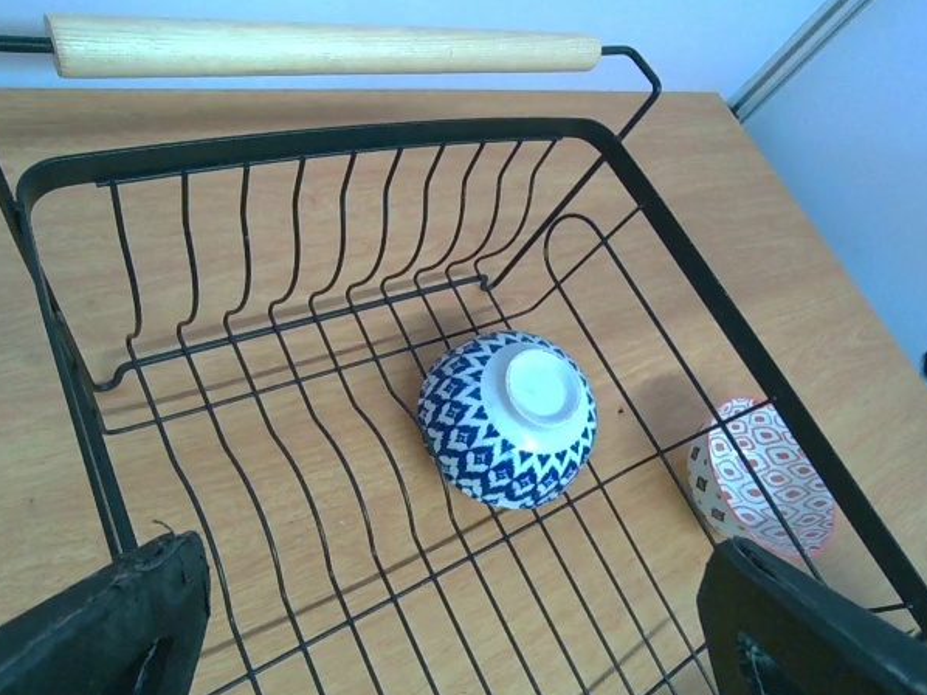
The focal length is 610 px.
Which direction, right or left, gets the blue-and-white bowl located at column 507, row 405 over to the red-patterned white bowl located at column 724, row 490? right
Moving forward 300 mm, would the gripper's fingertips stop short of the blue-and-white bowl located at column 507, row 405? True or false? False
